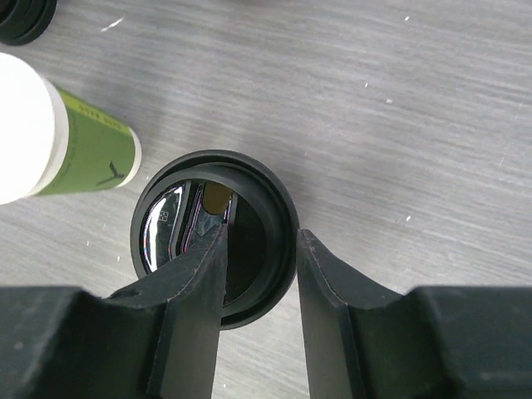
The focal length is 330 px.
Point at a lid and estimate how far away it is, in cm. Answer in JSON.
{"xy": [27, 108], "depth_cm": 18.3}
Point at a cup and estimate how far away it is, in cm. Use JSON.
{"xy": [61, 145], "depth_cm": 19.1}
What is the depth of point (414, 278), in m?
0.243
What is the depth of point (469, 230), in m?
0.236
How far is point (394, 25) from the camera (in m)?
0.248
